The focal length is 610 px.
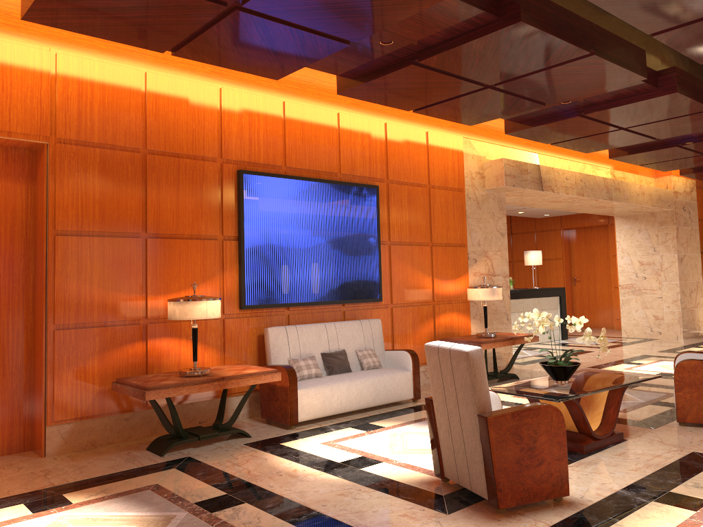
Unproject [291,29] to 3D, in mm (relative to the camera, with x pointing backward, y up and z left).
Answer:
(-4569, 1578, 451)

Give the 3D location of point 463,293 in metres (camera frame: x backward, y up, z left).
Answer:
(-8.67, -0.77, -1.59)

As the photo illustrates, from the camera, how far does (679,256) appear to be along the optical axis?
42.7 feet

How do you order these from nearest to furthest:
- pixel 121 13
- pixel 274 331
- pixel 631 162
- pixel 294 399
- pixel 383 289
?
pixel 121 13 < pixel 294 399 < pixel 274 331 < pixel 383 289 < pixel 631 162

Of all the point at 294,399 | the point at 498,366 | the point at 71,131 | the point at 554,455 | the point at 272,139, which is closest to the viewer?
the point at 554,455

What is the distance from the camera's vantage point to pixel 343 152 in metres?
7.38

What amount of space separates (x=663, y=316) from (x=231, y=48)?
38.5ft

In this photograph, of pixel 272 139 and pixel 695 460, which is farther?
pixel 272 139

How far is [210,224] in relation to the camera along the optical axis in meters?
6.14

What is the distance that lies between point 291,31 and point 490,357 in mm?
6101

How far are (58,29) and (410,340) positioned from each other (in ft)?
17.2

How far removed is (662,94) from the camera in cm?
656

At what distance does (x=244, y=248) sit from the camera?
6304 mm

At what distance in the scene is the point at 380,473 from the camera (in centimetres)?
436

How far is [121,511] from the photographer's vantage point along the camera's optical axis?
12.3 ft

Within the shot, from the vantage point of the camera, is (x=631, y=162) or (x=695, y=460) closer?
(x=695, y=460)

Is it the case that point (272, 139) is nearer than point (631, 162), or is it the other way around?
point (272, 139)

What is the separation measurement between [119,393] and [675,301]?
11723mm

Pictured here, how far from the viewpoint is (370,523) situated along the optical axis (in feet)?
11.3

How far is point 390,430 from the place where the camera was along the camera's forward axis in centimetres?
561

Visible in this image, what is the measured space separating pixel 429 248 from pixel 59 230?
4702 mm

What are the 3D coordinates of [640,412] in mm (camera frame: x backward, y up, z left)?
(-6075, -1727, -2890)

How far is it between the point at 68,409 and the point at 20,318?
2.98 feet
